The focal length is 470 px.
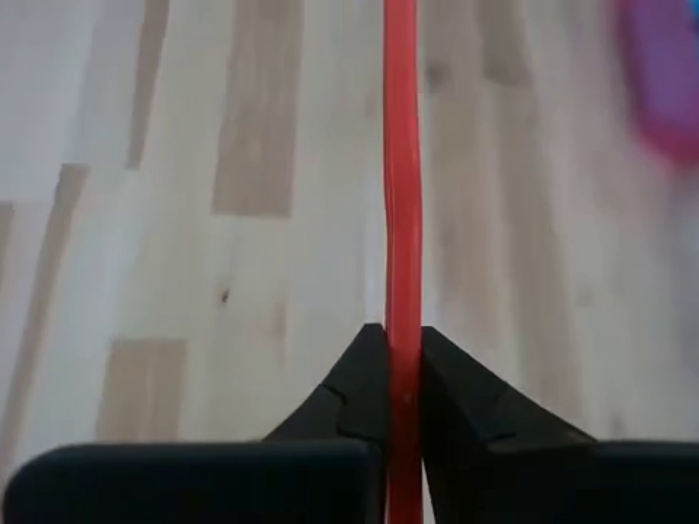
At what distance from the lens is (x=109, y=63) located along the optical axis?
30.4cm

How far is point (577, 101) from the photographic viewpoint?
34.4 cm

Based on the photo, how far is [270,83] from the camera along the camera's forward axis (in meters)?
0.315

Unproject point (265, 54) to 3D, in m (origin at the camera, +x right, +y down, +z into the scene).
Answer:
(-0.057, -0.142, 0.323)

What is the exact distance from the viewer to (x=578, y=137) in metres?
0.333

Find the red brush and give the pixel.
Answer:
(398, 175)

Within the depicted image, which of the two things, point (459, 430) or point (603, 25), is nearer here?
point (459, 430)

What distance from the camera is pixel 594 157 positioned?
328 mm

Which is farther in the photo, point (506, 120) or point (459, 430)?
point (506, 120)

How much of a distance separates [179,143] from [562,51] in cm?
28.8

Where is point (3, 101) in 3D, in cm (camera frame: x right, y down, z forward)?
(-21.0, -9.8, 28.6)

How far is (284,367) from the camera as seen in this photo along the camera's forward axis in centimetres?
26.5

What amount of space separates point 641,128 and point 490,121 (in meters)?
0.114

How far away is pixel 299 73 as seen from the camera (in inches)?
12.64

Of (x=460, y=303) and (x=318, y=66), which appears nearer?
(x=460, y=303)

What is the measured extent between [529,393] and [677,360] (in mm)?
100

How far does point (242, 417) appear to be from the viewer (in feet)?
0.834

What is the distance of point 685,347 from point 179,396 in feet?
0.991
